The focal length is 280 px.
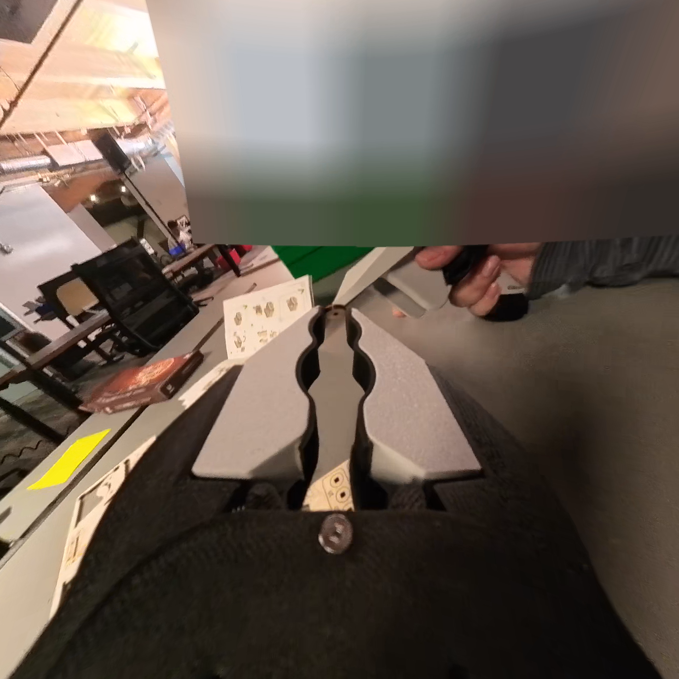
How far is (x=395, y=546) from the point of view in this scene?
0.05 metres

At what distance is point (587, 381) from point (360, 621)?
189mm

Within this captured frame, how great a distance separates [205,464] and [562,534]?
2.91 inches

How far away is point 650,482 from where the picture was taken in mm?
121

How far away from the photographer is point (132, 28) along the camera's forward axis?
13.107 ft

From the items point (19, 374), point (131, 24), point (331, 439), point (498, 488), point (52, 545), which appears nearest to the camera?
point (498, 488)

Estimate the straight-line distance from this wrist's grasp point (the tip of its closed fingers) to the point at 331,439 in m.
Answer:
0.11

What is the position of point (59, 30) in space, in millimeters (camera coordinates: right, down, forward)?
(-2665, -2944, 2712)

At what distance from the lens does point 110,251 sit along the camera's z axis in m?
1.74

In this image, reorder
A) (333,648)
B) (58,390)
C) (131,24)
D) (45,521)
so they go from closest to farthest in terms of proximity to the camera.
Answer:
(333,648) → (45,521) → (58,390) → (131,24)

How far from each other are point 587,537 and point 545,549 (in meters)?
0.10

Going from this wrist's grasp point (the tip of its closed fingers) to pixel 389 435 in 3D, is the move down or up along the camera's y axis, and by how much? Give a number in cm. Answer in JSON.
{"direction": "down", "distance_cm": 3.9}

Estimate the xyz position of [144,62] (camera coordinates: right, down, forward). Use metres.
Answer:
(-3.169, -4.505, 4.638)

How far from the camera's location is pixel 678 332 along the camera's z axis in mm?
164

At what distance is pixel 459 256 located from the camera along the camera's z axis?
0.625ft

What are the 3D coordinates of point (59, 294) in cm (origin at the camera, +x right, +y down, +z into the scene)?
(-197.7, -32.1, 201.0)

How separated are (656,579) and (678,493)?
0.04 m

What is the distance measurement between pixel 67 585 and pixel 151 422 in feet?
0.58

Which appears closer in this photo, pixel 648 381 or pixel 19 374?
pixel 648 381

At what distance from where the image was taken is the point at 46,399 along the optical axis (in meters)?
3.89

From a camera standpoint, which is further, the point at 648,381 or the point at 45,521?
the point at 45,521

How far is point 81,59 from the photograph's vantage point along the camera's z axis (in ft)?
12.53

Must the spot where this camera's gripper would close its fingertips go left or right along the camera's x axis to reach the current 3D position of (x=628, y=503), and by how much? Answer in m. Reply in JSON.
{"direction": "right", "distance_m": 0.120}

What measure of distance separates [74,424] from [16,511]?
303.3 centimetres

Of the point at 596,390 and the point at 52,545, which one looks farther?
the point at 52,545

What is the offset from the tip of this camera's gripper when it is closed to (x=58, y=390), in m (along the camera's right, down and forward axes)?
(-1.867, 0.357, 1.743)

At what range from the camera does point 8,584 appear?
24.9 centimetres
